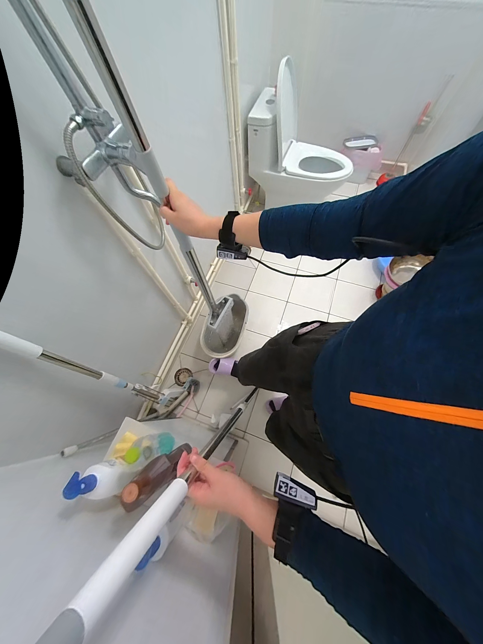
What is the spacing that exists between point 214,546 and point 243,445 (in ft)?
2.20

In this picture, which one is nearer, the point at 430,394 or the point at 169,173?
the point at 430,394

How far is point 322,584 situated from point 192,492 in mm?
215

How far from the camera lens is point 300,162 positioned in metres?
1.54

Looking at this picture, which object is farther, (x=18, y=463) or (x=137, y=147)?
(x=18, y=463)

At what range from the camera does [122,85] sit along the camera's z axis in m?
0.28

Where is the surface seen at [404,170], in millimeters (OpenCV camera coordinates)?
(1401, -1301, 1817)

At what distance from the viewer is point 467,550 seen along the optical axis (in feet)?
0.43

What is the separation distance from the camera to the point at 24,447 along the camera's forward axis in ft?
2.13

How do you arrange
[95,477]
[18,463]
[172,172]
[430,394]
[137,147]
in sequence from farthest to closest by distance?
[172,172]
[18,463]
[95,477]
[137,147]
[430,394]

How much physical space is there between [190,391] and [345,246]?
124.9cm

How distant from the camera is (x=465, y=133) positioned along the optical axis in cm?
152.5

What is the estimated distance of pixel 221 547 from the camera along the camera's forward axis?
0.59 m

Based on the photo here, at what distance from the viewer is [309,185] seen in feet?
4.92

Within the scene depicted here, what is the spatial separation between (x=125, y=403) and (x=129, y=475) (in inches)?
18.43

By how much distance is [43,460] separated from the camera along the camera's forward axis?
2.155 ft

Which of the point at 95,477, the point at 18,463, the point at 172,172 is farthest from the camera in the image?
the point at 172,172

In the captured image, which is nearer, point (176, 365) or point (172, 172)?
point (176, 365)

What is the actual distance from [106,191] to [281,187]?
4.221ft

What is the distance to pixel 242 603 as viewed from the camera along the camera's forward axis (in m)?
0.42

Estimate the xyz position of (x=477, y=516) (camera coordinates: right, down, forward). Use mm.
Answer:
(145, 120, 130)

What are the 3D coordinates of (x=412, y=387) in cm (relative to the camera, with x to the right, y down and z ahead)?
(13.7, 5.2, 16.9)

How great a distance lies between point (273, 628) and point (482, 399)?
629mm
